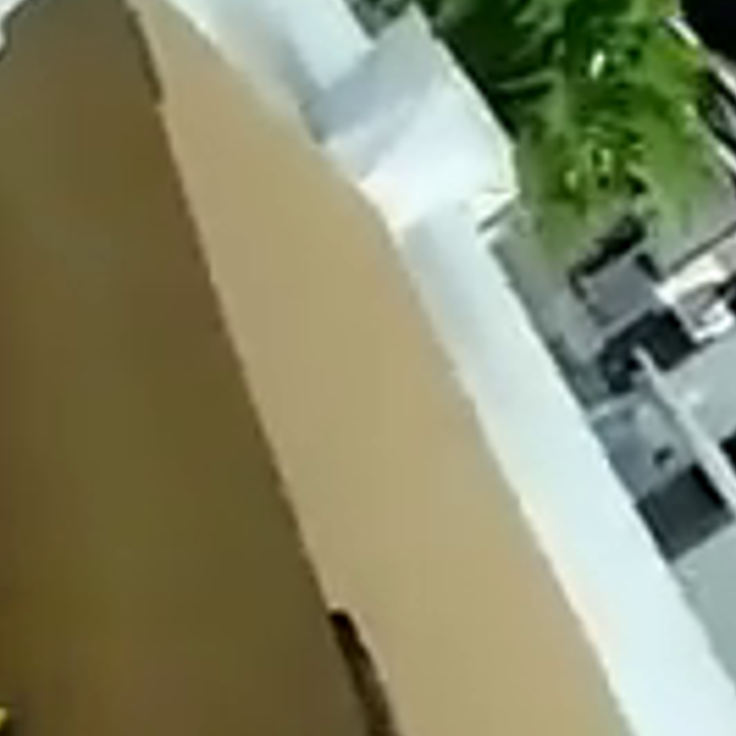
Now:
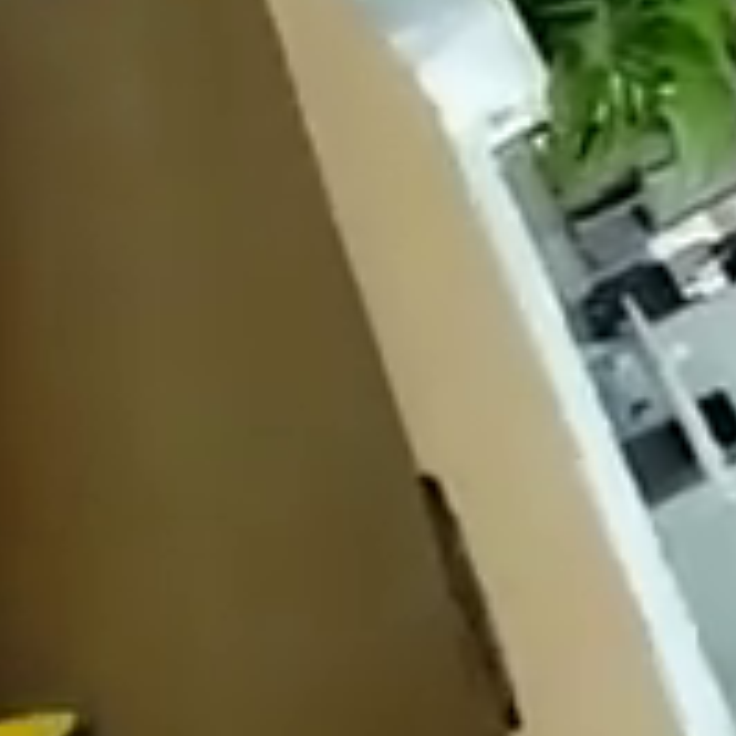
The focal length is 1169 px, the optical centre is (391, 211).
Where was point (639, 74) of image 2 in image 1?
[606, 139]
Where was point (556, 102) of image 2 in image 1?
[524, 176]
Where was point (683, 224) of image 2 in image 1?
[688, 267]
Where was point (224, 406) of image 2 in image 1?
[160, 550]
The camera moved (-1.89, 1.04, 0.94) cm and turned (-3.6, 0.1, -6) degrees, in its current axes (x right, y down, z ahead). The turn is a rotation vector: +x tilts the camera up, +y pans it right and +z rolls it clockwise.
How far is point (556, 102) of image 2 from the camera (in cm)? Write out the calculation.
Same point in image 1: (524, 176)
Lens distortion: small
Corrected for the turn = (524, 176) rotated by (3.6, -0.1, 6) degrees = (529, 116)
Parallax in x = 529 - 556 = -27 px
Pixels from centre = 529 - 391 = 138 px
Depth = (focal length * move right - pixels from centre * move ahead) / parallax = (1169 * (-1.89) - 138 * 0.94) / (-27) = (-2209.41 - 129.72) / (-27) = -2339.13 / (-27) = 86.6 cm
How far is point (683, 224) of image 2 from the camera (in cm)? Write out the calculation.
Same point in image 1: (688, 267)
Lens distortion: small
Corrected for the turn = (688, 267) rotated by (3.6, -0.1, 6) degrees = (682, 224)
Parallax in x = 682 - 683 = -1 px, too small to triangulate
Depth ≈ 544.0 cm
